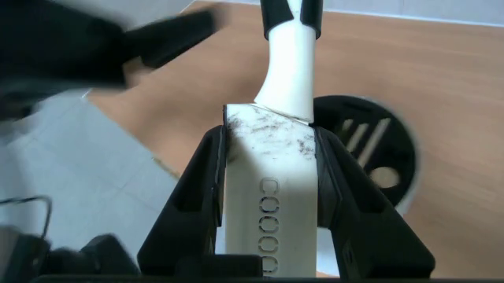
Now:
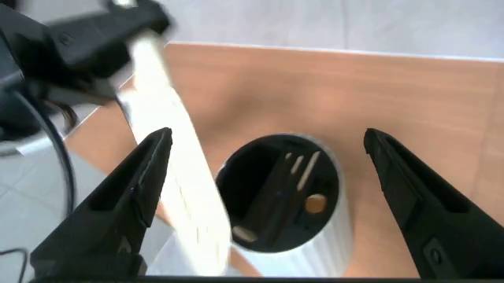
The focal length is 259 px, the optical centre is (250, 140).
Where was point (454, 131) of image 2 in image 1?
out of view
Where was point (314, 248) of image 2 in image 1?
hidden
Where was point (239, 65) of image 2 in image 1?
hidden
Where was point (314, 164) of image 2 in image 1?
[383, 134]
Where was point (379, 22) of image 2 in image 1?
out of view
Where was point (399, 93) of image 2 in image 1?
[462, 67]
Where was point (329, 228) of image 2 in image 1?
[401, 207]
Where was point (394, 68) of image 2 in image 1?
[458, 39]
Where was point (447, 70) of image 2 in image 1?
out of view
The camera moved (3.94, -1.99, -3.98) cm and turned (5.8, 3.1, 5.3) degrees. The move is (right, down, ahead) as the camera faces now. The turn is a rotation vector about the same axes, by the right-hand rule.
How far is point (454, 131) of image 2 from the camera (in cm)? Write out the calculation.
In image 1: out of view, so can't triangulate
Depth: about 47.2 cm
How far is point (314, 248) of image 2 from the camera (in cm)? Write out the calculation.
In image 1: hidden, so can't triangulate
Depth: about 24.1 cm
